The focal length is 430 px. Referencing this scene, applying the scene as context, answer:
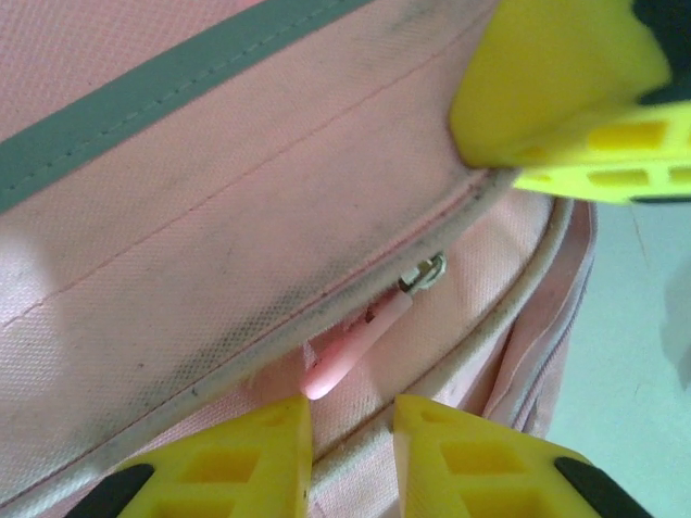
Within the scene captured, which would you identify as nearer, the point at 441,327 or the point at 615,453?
the point at 441,327

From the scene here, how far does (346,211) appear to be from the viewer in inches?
3.58

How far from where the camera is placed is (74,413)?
0.256 ft

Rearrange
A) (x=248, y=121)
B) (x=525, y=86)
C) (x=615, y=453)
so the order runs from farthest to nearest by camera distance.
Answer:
(x=615, y=453) > (x=248, y=121) > (x=525, y=86)

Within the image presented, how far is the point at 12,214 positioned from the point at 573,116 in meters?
0.098

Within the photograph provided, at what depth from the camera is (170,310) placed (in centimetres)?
8.3

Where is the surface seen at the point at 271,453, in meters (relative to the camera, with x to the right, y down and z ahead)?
(-0.012, 0.031, 0.068)

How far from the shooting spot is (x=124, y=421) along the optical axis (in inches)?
3.15

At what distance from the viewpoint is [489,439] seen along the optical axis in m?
0.071

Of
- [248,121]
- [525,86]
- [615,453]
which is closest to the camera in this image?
[525,86]

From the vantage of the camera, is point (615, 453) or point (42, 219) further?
point (615, 453)

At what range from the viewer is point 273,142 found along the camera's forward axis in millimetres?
90

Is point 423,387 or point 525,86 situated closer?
point 525,86

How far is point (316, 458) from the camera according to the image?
0.093 m

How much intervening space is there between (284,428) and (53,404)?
4.3cm

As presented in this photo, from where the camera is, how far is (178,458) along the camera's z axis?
66 mm

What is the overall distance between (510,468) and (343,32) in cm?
9.2

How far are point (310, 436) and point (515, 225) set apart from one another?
0.070 metres

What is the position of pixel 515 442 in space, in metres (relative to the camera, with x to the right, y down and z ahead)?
(0.028, 0.030, 0.069)

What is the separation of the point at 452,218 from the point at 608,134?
0.032 m

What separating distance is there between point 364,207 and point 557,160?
0.124 ft

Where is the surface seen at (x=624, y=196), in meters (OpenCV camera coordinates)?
(0.056, -0.013, 0.085)

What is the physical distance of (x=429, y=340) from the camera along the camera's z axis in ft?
0.329
